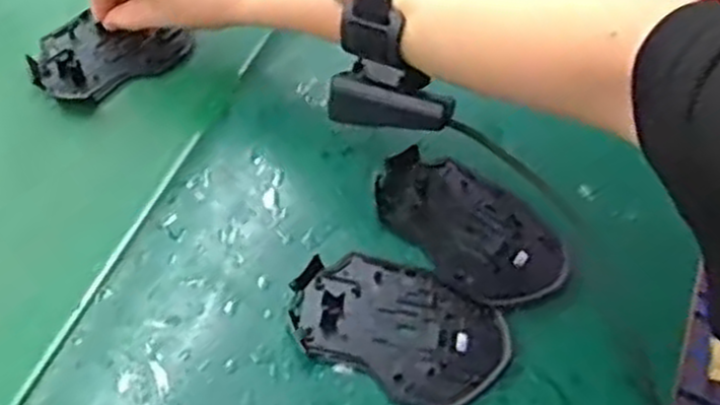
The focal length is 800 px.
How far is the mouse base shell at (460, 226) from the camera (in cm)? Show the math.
Edges: (376, 177), (563, 284)
Physical size ≈ 12.6 cm
Size in pixels = √((563 - 376)² + (284 - 177)²) = 215 px
Distance = focal length · physical size / size in pixels = 800 · 12.6 / 215 = 46.9 cm
